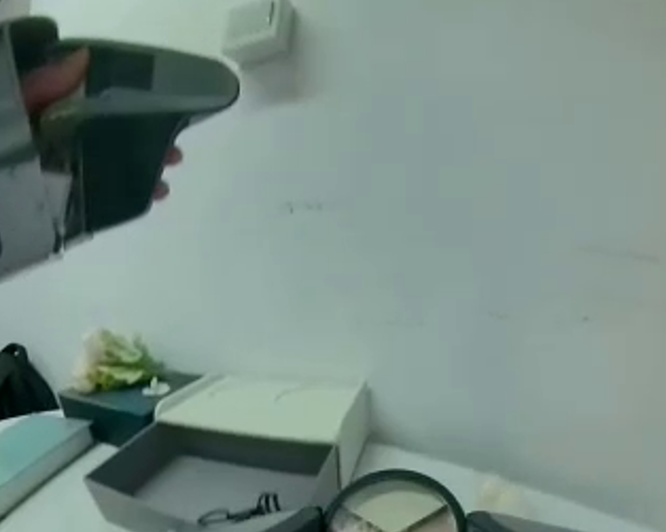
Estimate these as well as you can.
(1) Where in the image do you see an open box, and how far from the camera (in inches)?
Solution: column 194, row 494, 11.4 inches
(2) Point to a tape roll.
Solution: I don't see any tape roll in this image.
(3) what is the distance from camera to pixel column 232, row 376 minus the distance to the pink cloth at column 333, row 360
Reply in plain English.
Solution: There isn't a pink cloth in this view.
